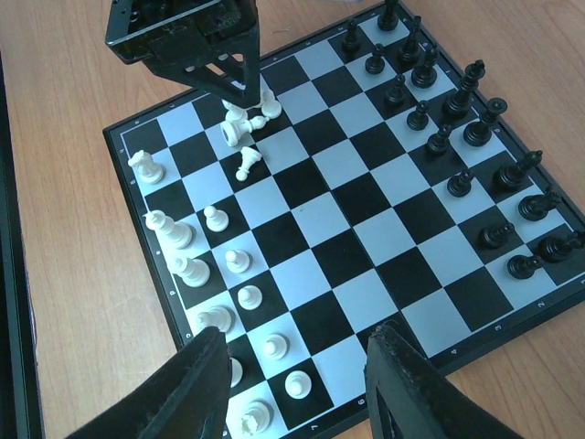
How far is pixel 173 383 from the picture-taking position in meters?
0.060

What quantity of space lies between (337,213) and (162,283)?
5.23 inches

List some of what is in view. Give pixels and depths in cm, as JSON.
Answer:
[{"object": "board", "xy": [315, 219], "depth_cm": 25.5}]

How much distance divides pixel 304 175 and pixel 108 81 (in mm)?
218

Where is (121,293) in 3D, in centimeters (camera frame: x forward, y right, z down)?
(26.8, -12.9, 5.6)

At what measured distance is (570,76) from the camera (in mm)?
292

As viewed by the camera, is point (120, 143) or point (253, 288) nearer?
point (253, 288)

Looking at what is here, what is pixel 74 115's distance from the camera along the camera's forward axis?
0.326m

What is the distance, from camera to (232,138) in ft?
0.875

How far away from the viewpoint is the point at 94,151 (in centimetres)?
31.1

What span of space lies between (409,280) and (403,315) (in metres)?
0.023

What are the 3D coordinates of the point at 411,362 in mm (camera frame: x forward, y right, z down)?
(68, 23, 27)

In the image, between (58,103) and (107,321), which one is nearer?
(107,321)

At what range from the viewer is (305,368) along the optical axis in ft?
0.735

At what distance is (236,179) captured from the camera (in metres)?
0.271

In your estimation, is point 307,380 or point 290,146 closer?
point 307,380

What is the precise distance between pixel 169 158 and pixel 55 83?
166mm

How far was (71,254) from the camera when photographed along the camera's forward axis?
28.2cm
